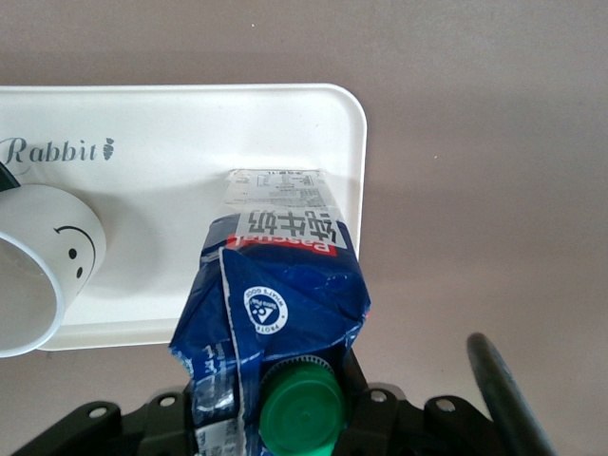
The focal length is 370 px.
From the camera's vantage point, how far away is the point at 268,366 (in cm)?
12.0

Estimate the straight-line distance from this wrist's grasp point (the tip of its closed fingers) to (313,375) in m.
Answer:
0.050

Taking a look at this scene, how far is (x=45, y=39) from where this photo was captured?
0.247 meters

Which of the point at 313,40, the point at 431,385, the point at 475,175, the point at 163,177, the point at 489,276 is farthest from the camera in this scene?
the point at 431,385

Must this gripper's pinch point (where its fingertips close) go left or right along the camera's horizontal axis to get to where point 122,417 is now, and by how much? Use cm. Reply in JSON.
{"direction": "left", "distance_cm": 4.4}

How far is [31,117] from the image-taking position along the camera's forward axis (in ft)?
0.853

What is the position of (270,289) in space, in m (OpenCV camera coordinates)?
(-0.013, 0.021, 0.132)

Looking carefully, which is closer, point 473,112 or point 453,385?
point 473,112

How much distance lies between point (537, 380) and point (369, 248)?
0.293m

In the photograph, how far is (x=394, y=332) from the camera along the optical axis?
0.383 metres

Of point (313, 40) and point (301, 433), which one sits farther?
point (313, 40)

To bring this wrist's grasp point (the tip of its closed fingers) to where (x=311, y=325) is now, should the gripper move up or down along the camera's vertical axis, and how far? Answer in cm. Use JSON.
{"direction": "up", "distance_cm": 2.6}

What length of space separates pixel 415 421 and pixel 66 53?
0.302 meters

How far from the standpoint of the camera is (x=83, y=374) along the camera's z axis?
1.173 ft

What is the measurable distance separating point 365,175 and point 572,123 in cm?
18.4

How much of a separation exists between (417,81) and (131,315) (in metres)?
0.317

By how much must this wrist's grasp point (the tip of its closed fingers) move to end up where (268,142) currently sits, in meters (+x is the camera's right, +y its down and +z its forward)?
(-0.018, -0.127, 0.121)

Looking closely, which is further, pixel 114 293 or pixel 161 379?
pixel 161 379

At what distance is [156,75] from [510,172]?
0.302 m

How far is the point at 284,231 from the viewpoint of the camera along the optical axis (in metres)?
0.166

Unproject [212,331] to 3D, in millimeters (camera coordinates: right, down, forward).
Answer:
(-31, 33, 120)

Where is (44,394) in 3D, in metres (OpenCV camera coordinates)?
(-0.261, 0.165, 0.363)

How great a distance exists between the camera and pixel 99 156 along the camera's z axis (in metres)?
0.276

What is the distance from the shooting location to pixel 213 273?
5.28 inches

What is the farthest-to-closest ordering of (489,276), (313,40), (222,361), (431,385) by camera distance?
(431,385)
(489,276)
(313,40)
(222,361)

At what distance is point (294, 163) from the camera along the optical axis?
0.293m
